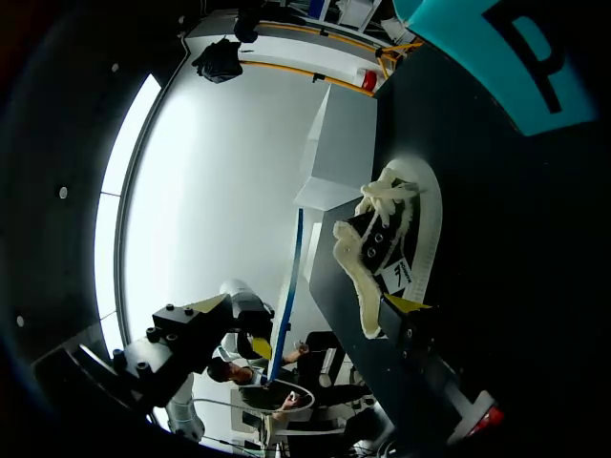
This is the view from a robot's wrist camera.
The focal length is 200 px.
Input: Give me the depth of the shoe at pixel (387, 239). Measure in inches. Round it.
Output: Looks like 8 in.
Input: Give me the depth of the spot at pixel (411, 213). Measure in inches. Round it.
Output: Looks like 8 in.
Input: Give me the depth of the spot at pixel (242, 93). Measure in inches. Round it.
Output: Looks like 59 in.
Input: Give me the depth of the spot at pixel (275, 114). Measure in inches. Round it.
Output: Looks like 62 in.
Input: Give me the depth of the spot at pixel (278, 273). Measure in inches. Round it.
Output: Looks like 65 in.
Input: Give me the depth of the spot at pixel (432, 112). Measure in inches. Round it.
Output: Looks like 9 in.
